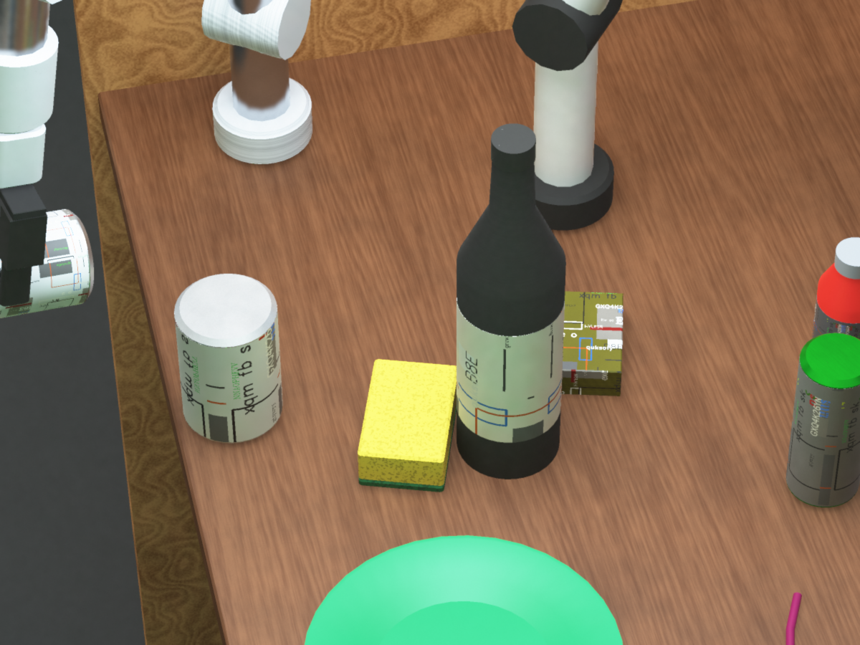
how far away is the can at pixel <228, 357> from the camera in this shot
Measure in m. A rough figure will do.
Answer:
2.3 m
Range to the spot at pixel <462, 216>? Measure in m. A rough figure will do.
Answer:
2.5 m
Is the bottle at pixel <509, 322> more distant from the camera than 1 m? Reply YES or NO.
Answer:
YES
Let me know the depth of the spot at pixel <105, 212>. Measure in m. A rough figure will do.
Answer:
2.7 m
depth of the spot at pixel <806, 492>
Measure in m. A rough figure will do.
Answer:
2.3 m
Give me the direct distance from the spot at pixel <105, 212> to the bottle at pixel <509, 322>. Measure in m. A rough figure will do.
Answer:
0.6 m
